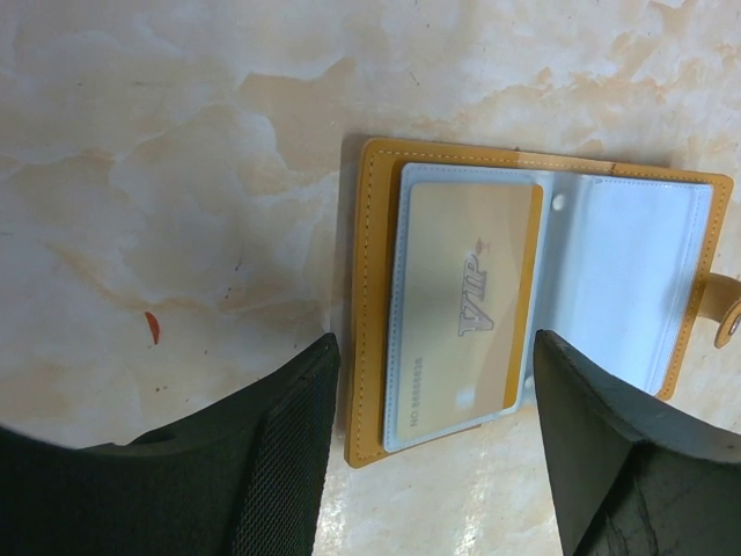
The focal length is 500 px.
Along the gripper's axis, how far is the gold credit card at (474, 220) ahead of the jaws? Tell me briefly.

About 3.7 centimeters.

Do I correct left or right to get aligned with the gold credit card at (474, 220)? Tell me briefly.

Right, I think.

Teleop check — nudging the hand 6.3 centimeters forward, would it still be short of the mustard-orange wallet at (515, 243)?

no

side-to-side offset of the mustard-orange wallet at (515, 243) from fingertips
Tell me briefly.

Roughly 2.6 centimeters to the right.

